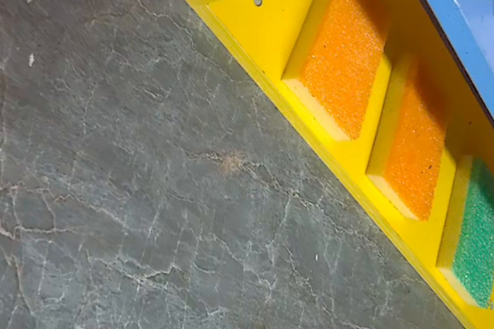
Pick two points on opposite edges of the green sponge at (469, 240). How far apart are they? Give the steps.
True size ≈ 12.4 cm
Edges: (462, 295), (480, 159)
Size in the image = √((480 − 462)² + (295 − 159)²) = 137 px
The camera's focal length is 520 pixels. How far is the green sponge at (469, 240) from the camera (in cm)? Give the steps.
Depth = focal length × true size / size in the image = 520 × 12.4 / 137 = 47.1 cm
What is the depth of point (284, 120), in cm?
37.0
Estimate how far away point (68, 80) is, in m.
0.26
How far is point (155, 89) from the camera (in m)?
0.30
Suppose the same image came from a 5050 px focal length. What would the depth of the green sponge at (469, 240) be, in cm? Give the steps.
Depth = focal length × true size / size in the image = 5050 × 12.4 / 137 = 457.1 cm
